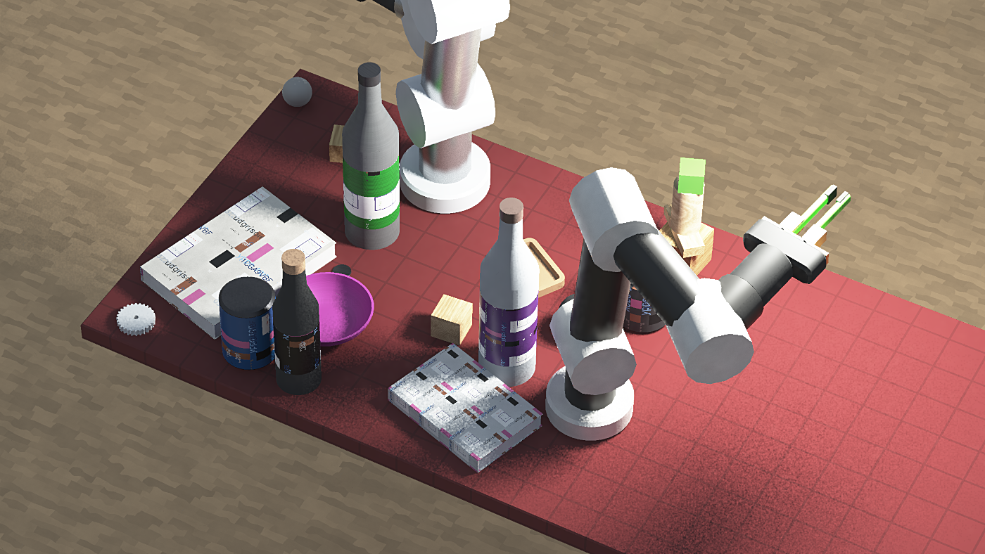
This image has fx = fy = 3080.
(1) how far between the gear at x=136, y=319 and the spot at x=167, y=211
No need to be exact.
Solution: 5 feet
(2) Would the gear at x=136, y=319 be more than 28 feet from the camera in this shot?
Solution: no
(3) Need depth of the ball at x=297, y=91 from the camera. No need to be exact.
Solution: 14 feet
